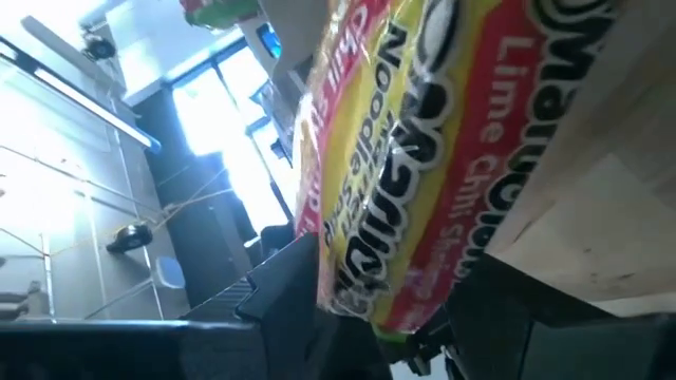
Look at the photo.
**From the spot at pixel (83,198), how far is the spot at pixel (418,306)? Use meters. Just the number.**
3.74

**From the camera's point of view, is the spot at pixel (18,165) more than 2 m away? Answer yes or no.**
yes

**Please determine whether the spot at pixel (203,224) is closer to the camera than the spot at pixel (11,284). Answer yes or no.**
no

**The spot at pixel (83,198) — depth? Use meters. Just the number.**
3.01

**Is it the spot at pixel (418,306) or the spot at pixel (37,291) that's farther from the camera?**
spot at pixel (37,291)

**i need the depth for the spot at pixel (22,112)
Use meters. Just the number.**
2.85

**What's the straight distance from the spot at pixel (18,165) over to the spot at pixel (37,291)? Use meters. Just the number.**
1.01

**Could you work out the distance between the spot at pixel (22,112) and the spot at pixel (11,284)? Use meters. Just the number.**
1.48

